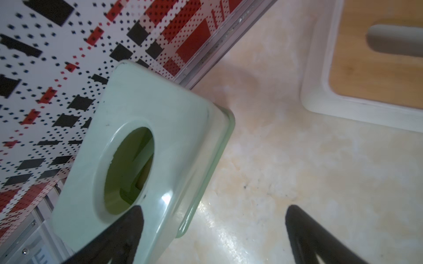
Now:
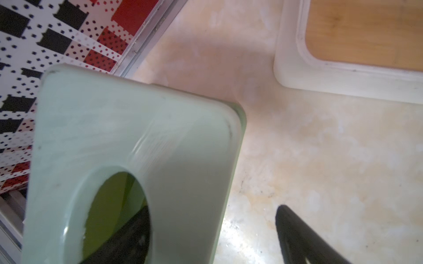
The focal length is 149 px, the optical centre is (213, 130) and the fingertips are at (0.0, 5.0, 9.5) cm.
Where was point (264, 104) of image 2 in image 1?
[292, 123]
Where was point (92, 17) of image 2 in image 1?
[165, 51]
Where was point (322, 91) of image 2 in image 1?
[340, 116]
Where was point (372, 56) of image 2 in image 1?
[377, 95]
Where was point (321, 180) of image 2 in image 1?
[339, 190]
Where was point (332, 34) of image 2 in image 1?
[347, 78]
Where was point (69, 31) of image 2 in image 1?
[149, 60]
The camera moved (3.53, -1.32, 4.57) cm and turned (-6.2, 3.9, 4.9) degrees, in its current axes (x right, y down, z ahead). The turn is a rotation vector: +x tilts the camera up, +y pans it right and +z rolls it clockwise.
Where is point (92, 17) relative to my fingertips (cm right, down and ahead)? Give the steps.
In image 1: (165, 51)
Lens distortion: small
Corrected for the turn = (165, 51) rotated by (6.2, -3.9, -4.9) degrees = (142, 32)
Disparity in x = 142 - 92 = 50 px
Pixels from centre = 142 - 213 = -71 px
Depth = (focal length * move right - pixels from centre * move ahead) / disparity = (149 * 3.53 - (-71) * 4.57) / 50 = (525.97 - (-324.47)) / 50 = 850.44 / 50 = 17.0 cm
Right of the camera ~ -13.9 cm
Down from the camera ~ -12.1 cm
Offset = (right, down, depth) - fingertips = (-13.9, -12.1, 17.0) - (0.0, 5.0, 9.5) = (-13.9, -17.1, 7.5) cm
Between the fingers? no
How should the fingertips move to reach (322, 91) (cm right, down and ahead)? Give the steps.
In image 1: (340, 116)
Lens distortion: small
Corrected for the turn = (340, 116) rotated by (6.2, -3.9, -4.9) degrees = (323, 91)
Disparity in x = 323 - 322 = 1 px, too small to triangulate
Depth ~ 15.2 cm
Right of the camera ~ 11.1 cm
Down from the camera ~ -3.8 cm
Offset = (right, down, depth) - fingertips = (11.1, -3.8, 15.2) - (0.0, 5.0, 9.5) = (11.1, -8.8, 5.7) cm
Between the fingers? no
